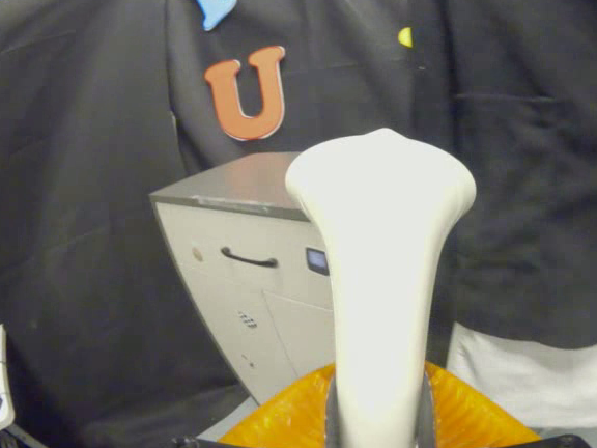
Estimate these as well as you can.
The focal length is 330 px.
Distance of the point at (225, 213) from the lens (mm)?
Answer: 492mm
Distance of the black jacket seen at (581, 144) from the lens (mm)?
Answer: 180mm
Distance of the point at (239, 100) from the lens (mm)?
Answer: 942mm
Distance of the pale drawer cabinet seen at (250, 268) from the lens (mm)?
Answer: 525mm
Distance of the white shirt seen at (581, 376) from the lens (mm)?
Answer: 230mm
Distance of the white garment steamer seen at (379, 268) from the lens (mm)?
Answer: 117mm
